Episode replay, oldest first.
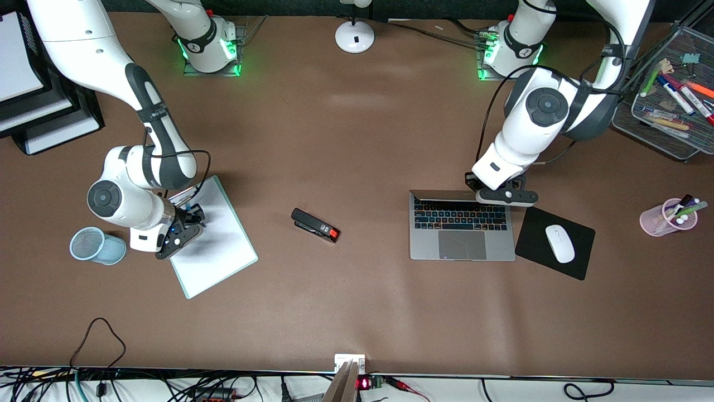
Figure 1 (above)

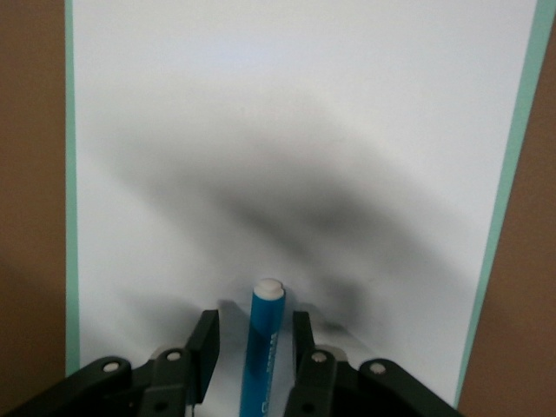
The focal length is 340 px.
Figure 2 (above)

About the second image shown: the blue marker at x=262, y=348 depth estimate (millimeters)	168
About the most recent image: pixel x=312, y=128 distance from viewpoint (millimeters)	160
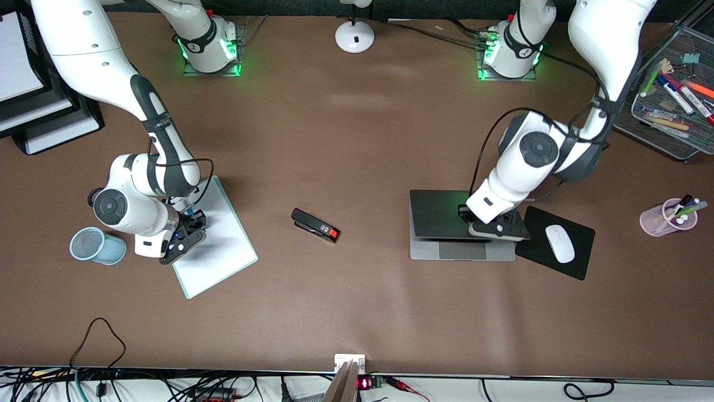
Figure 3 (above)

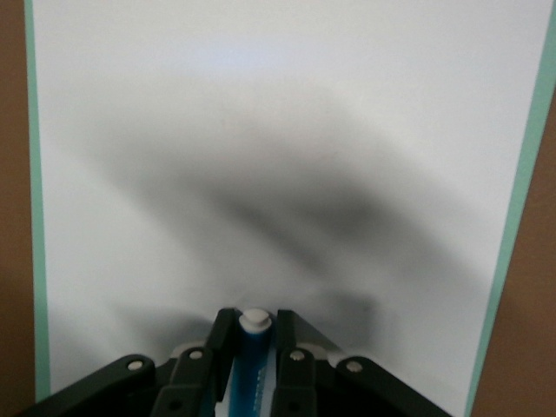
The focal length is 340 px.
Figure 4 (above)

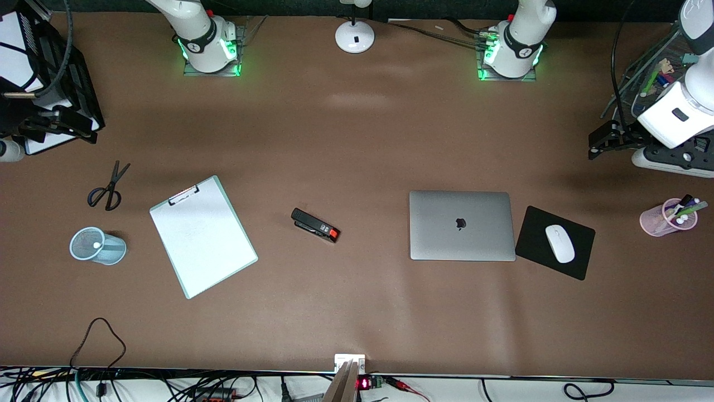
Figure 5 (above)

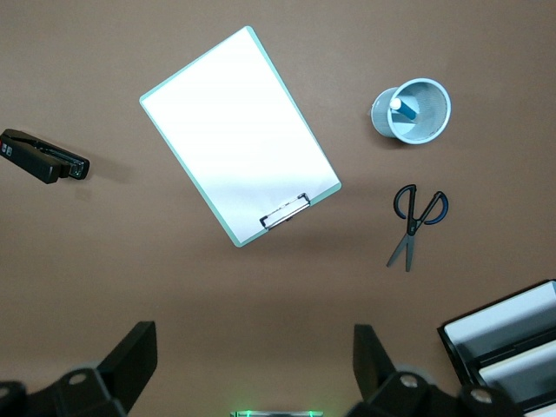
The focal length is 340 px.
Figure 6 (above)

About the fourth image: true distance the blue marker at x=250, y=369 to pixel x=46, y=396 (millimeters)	119
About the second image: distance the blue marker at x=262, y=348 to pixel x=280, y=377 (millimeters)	28
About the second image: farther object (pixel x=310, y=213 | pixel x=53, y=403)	pixel x=310, y=213
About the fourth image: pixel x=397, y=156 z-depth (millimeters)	142
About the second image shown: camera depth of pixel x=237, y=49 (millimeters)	157
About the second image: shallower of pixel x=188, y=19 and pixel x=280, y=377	pixel x=188, y=19
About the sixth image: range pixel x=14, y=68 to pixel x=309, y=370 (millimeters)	763
